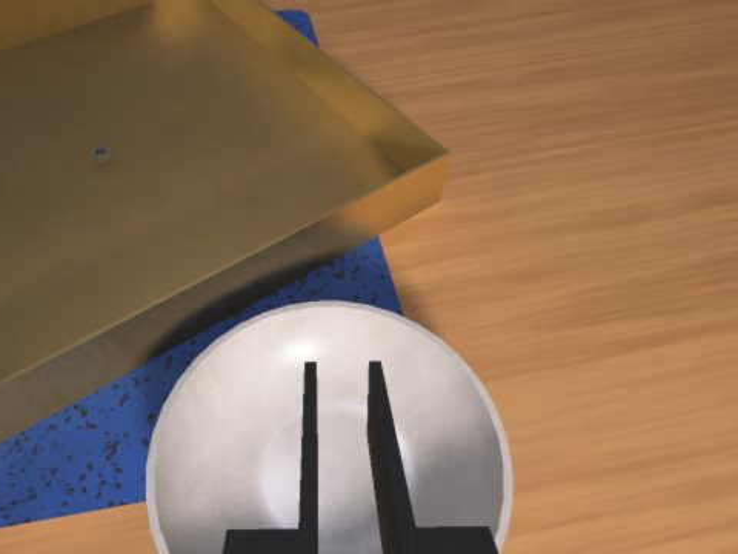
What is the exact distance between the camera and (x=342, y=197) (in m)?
0.319

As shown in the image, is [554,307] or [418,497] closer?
[418,497]

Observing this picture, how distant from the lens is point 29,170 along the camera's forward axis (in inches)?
12.67

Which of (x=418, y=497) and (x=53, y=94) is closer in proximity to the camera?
(x=418, y=497)

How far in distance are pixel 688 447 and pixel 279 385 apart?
6.85 inches

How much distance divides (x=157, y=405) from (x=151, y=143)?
0.587 ft

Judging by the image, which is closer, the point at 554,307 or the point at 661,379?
the point at 661,379

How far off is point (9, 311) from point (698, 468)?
0.320m

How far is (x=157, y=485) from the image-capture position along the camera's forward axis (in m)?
0.190

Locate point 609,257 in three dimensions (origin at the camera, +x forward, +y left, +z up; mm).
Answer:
(305, -126, 10)

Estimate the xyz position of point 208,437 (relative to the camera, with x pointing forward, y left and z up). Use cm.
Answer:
(22.0, 6.5, -6.5)

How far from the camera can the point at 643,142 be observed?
0.364 m

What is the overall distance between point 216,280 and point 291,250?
40 millimetres

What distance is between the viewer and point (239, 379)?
0.763 ft

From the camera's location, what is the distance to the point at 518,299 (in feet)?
0.939

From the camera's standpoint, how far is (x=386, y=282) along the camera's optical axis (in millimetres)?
288

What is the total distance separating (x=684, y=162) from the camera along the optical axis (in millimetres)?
354
